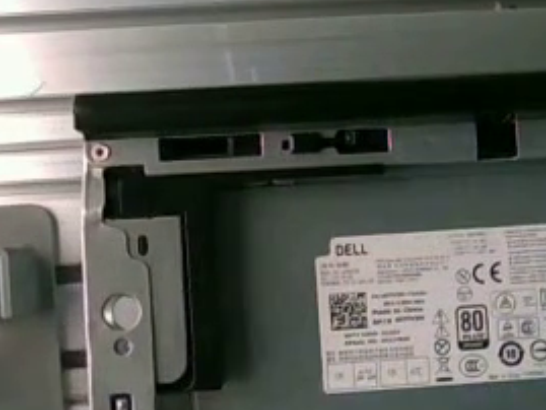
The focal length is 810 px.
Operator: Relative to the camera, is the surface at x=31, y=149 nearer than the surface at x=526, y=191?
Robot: No
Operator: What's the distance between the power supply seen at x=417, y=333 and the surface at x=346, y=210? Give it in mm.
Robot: Around 39 millimetres.
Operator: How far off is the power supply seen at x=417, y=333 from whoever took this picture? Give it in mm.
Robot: Close to 221 millimetres.
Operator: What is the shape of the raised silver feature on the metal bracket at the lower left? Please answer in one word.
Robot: Round
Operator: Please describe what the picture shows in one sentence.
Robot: The picture shows a close view of a grey metal computer component bearing a white printed label, bordered by a metal frame with slots and a bracket, with ridged silver metal surfaces around it.
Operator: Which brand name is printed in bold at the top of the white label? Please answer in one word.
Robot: Dell
